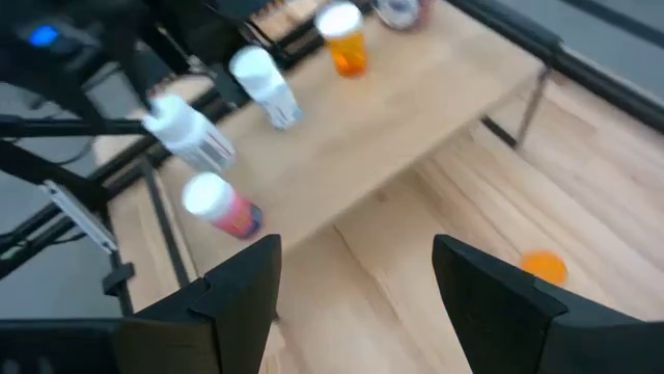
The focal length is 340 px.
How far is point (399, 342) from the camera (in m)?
0.393
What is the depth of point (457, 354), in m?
0.370
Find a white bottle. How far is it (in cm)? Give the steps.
Position in the image: (188, 134)
Edges: (176, 154), (205, 116)
Apparent span = √((205 - 176)² + (154 - 116)²) = 48 px
Real span ≈ 4.6 cm
Distance from the camera = focal length · real span / apparent span = 340 · 4.6 / 48 = 32.6 cm
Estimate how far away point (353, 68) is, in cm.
38.2
